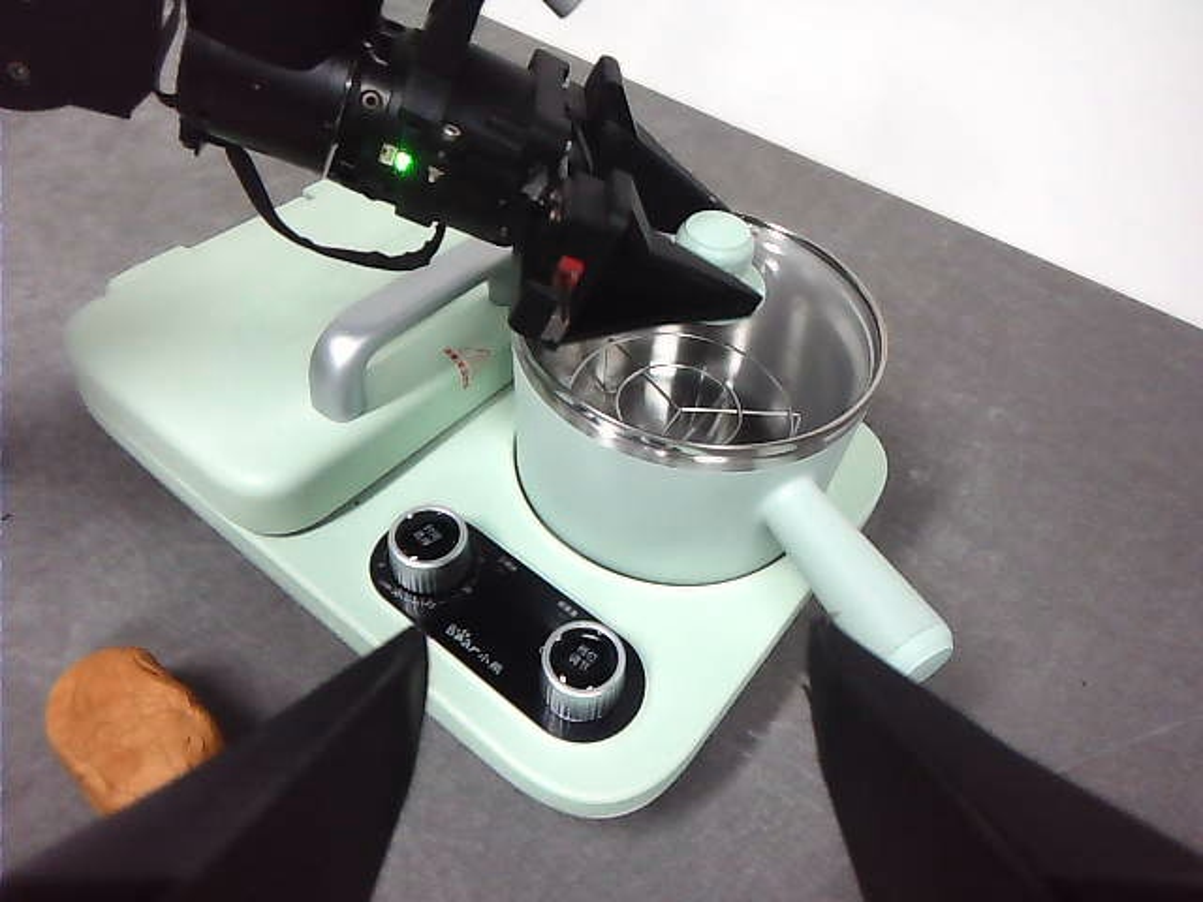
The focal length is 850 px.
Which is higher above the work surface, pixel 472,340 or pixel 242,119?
pixel 242,119

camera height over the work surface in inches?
14.7 in

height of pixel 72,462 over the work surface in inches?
0.0 in

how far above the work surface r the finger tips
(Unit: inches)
10.3 in

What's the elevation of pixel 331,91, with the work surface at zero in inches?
9.5 in

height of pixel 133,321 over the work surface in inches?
3.5 in

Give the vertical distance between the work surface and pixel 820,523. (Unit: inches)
4.7 in

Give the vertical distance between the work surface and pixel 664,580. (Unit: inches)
2.3 in

